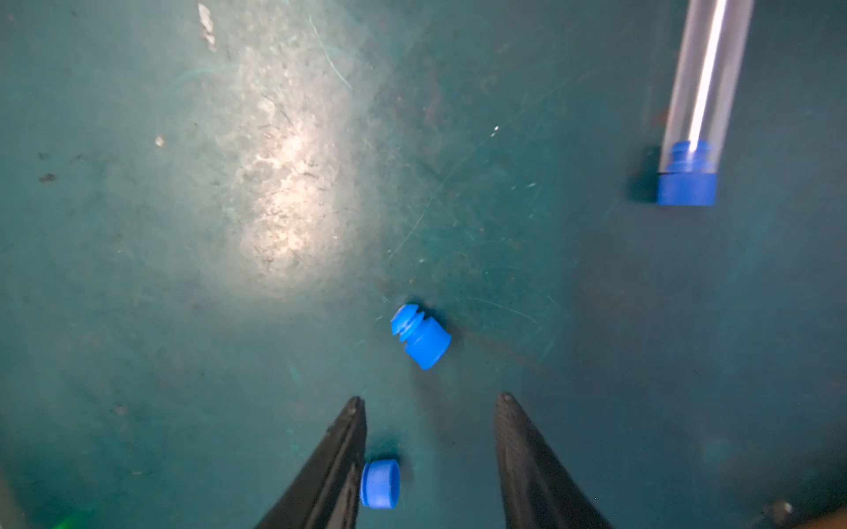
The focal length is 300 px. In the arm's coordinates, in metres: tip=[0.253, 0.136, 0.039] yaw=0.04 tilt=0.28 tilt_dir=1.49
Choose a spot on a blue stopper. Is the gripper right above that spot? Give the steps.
Blue stopper: pixel (425, 337)
Going straight down, the gripper lands at: (423, 371)
Error right in the picture ≈ 0.001 m
Error up in the picture ≈ 0.014 m
Picture right, in the arm's axes = (cos(yaw), sin(yaw)) = (cos(0.04), sin(0.04)) = (0.999, 0.040)
Picture up, in the arm's axes = (-sin(yaw), cos(yaw)) = (-0.040, 0.999)
Move = error right · picture right + error up · picture up = 0.001 · (0.999, 0.040) + 0.014 · (-0.040, 0.999) = (0.000, 0.014) m
Target = tip + move = (0.253, 0.136) + (0.000, 0.014) = (0.253, 0.150) m
Distance to move = √(0.000² + 0.014²) = 0.014 m
Lined up (within 0.02 m)? 0.014 < 0.02, so yes
